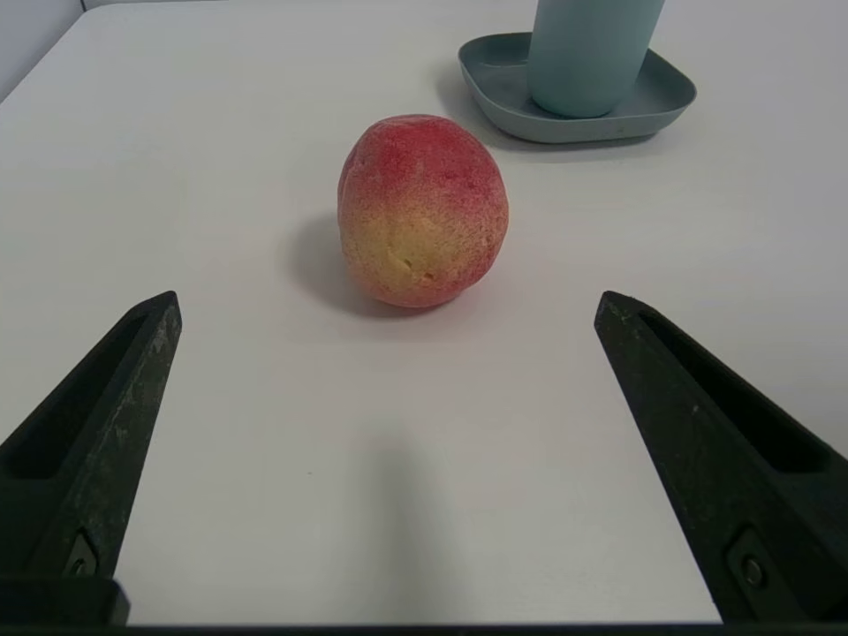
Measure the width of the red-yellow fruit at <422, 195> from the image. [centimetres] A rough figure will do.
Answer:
7 cm
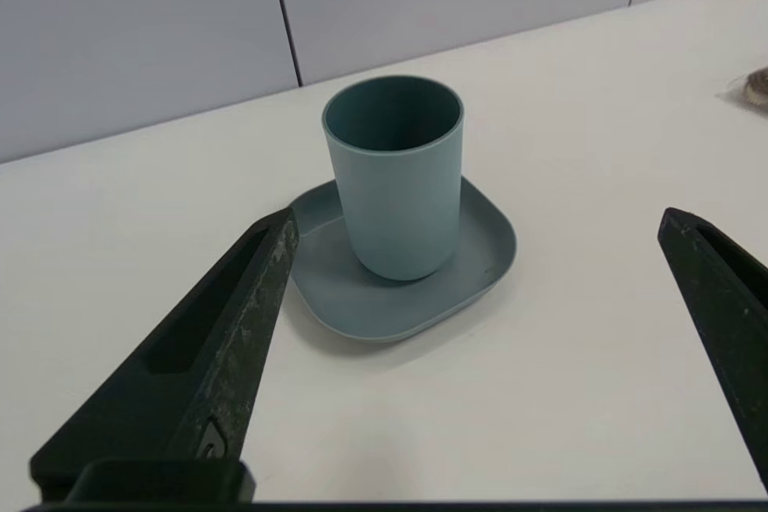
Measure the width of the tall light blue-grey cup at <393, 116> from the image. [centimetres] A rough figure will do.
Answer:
6 cm
